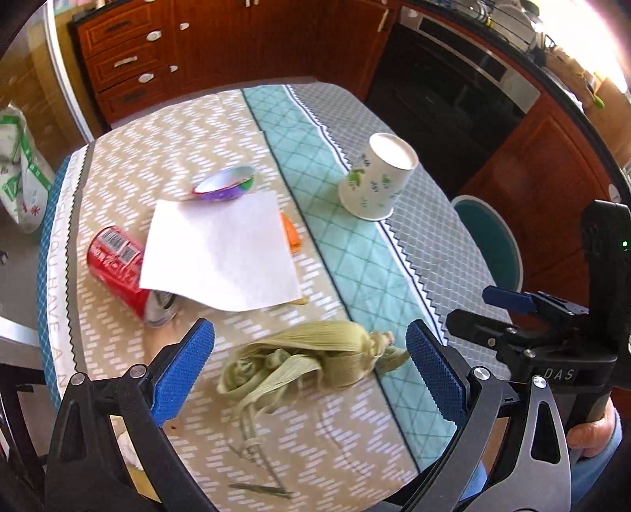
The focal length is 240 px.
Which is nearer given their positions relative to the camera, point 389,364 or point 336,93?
point 389,364

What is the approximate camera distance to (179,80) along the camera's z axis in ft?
2.831

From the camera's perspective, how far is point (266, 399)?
0.154 meters

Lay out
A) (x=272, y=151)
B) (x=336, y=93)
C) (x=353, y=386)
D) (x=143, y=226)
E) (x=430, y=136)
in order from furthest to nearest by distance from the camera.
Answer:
(x=430, y=136) > (x=336, y=93) > (x=272, y=151) > (x=143, y=226) > (x=353, y=386)

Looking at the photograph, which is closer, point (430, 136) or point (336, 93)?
point (336, 93)

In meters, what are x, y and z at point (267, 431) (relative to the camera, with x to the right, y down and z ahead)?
(-0.035, 0.147, 0.162)

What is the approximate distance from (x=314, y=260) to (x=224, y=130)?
0.228 metres

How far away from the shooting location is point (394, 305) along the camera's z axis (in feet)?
0.751

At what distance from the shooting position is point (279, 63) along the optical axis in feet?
3.371

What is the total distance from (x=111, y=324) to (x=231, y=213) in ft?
0.573

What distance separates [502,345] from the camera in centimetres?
9.4

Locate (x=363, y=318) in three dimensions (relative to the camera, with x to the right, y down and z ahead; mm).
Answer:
(51, 59, 218)

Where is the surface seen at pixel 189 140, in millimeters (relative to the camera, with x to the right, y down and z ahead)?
(-164, -159, 279)

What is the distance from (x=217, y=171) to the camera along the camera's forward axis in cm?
26.5

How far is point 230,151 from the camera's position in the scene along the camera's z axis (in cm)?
27.8

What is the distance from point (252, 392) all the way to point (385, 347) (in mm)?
106

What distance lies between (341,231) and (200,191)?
0.155 m

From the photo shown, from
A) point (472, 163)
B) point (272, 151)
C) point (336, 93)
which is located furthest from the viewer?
point (472, 163)

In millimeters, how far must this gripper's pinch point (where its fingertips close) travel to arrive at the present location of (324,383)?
86

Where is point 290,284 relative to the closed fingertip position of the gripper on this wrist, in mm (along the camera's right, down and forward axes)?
(-14, -12, 68)

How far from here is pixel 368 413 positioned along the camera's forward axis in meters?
0.182

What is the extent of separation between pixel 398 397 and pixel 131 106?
149.3 centimetres

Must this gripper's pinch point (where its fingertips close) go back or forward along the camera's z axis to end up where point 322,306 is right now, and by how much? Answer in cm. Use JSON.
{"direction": "forward", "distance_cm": 8.9}

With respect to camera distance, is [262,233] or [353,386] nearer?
[353,386]

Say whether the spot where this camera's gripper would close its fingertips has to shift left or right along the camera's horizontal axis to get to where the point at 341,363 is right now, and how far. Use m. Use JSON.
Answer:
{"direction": "right", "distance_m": 0.024}

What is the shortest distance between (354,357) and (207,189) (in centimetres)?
21.1

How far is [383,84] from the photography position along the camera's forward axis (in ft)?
2.550
